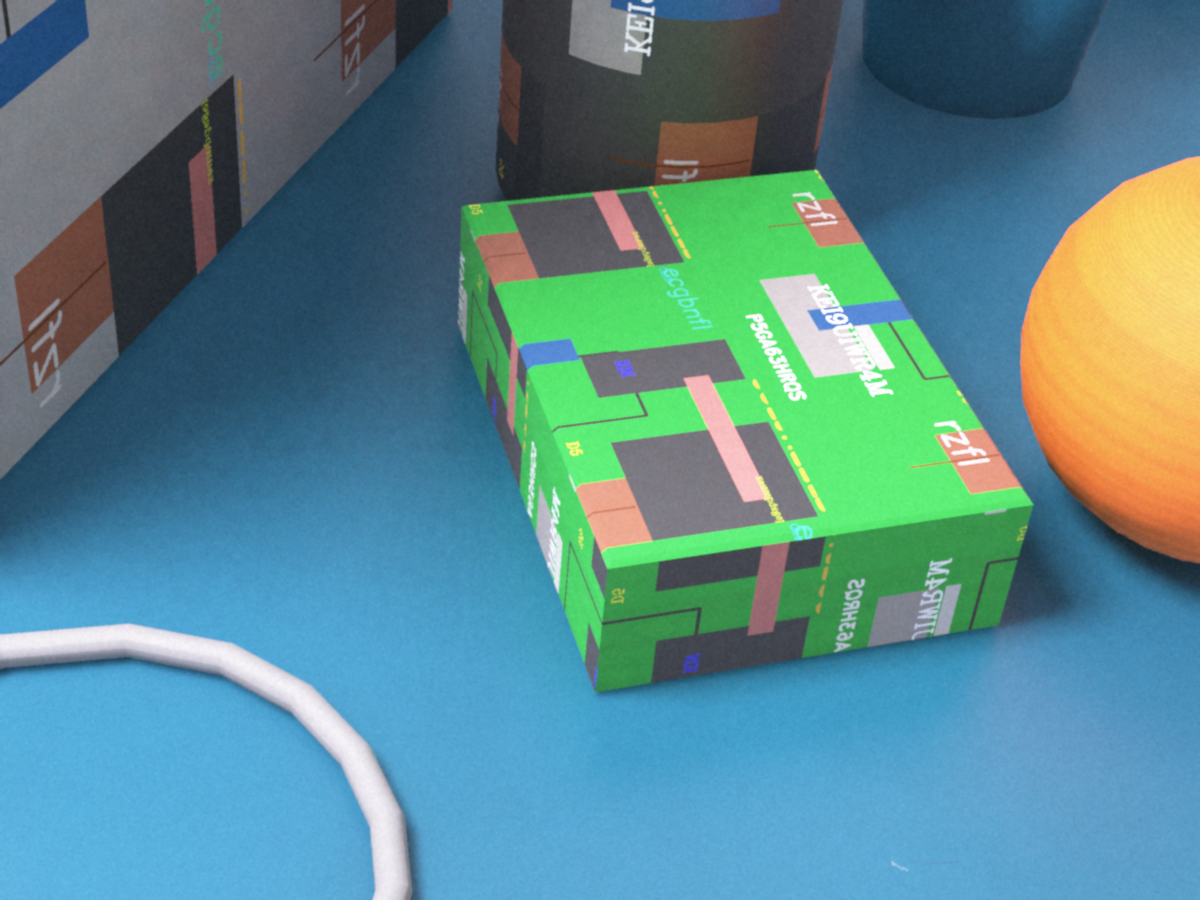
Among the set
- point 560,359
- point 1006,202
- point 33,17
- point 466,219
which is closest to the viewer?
point 33,17

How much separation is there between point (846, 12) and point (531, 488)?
190mm

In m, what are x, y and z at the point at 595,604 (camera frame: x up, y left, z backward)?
(-0.022, 0.001, -0.289)

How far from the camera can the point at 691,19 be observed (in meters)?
0.34

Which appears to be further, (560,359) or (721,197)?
(721,197)

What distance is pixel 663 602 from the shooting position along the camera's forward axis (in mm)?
288

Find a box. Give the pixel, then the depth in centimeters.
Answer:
[730, 428], 30.3 centimeters

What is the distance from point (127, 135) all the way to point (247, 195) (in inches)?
1.98

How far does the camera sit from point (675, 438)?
301 mm

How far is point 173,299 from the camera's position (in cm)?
36.2

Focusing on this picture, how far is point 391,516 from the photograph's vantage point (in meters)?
0.32

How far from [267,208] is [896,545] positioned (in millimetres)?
154

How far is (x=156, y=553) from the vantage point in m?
0.31

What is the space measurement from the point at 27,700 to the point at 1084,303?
0.17m

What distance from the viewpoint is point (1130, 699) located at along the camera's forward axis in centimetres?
30.4

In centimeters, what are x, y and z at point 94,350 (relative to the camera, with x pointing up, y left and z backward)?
(1.7, 8.6, -33.9)

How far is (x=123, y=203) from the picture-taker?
1.095 feet
